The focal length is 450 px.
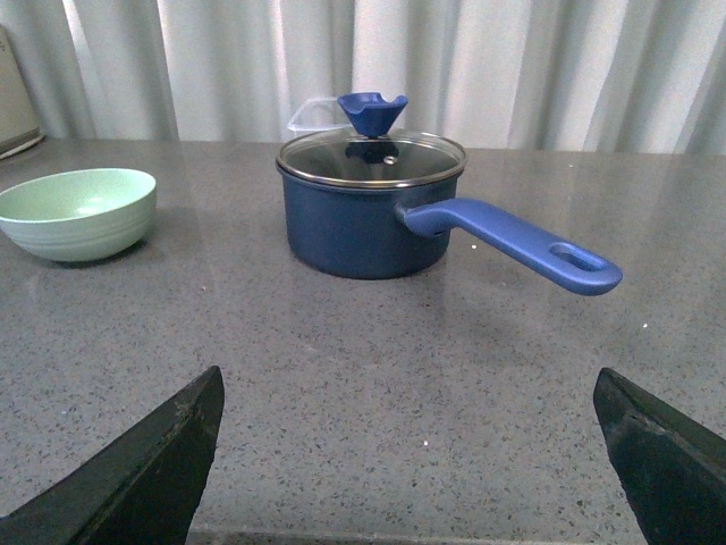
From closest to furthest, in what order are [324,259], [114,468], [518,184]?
[114,468]
[324,259]
[518,184]

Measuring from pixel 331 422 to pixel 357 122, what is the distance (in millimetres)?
252

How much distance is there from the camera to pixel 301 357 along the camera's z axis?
0.308 m

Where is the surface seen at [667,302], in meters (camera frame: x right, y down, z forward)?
(0.251, 0.020, 0.370)

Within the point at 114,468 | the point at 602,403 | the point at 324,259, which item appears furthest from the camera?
the point at 324,259

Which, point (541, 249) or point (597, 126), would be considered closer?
point (541, 249)

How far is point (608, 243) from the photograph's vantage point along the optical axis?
1.514ft

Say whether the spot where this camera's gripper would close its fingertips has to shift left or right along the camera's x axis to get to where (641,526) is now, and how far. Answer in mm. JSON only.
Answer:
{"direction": "right", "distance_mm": 45}

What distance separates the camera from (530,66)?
2.319ft

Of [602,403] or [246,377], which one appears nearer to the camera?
[602,403]

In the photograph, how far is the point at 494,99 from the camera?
72.7cm

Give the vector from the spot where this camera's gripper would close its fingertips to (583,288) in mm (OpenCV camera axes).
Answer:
(97, -17, 115)

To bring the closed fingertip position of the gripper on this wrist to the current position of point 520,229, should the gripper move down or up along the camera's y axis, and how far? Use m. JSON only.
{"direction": "up", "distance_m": 0.050}

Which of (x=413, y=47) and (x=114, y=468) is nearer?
(x=114, y=468)

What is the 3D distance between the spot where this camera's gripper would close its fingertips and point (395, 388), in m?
0.190

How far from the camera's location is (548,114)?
768 mm

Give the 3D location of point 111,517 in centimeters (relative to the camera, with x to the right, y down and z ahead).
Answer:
(-3.5, 3.3, 6.2)

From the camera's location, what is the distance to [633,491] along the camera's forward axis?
0.087 metres

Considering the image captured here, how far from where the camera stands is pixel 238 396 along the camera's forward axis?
0.277 metres

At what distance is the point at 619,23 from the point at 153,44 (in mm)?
731

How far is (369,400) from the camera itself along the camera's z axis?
0.903 feet

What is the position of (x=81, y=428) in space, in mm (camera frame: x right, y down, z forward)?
(-161, 86, 255)

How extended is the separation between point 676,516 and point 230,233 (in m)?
0.450

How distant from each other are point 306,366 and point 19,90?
79.0cm

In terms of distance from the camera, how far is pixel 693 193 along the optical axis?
592 mm

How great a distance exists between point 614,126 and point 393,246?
611 mm

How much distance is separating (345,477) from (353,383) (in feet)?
0.220
